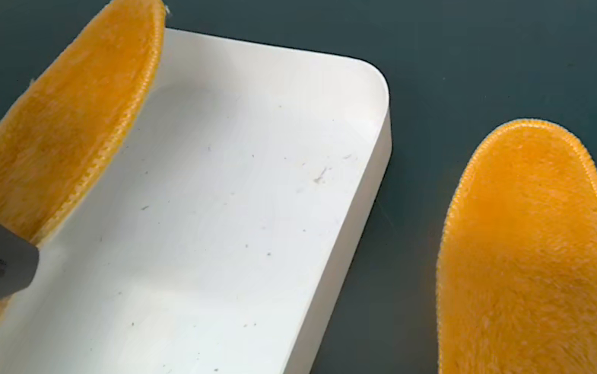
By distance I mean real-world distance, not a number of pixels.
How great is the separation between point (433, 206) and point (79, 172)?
167 millimetres

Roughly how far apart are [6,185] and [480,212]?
221 millimetres

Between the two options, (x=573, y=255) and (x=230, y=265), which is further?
(x=230, y=265)

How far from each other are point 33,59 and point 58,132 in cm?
18.6

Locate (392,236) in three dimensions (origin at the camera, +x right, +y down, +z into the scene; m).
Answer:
(0.049, 0.023, 0.253)

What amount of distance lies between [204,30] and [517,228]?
0.254 metres

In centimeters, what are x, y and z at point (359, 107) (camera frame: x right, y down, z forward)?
(3.6, -4.2, 28.4)

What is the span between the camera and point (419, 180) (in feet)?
0.861

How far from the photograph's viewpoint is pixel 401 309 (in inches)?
9.28

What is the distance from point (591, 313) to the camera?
0.202 meters

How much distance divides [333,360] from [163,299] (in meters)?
0.095

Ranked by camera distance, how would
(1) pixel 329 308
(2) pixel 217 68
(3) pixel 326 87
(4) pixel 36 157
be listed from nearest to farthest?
(1) pixel 329 308 → (4) pixel 36 157 → (3) pixel 326 87 → (2) pixel 217 68

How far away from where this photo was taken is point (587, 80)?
0.847 ft

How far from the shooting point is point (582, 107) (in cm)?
25.1

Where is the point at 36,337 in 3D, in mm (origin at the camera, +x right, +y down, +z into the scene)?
(-130, 71, 291)

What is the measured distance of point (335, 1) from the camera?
347 millimetres

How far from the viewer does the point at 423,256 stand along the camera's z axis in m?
0.244

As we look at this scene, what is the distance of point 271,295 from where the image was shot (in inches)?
10.16

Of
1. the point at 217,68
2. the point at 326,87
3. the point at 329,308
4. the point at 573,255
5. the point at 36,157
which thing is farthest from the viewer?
the point at 217,68

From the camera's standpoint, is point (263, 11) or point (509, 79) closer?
point (509, 79)

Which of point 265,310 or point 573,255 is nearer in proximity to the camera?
point 573,255

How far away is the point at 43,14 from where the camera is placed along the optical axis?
1.445 ft

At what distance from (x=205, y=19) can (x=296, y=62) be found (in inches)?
4.98
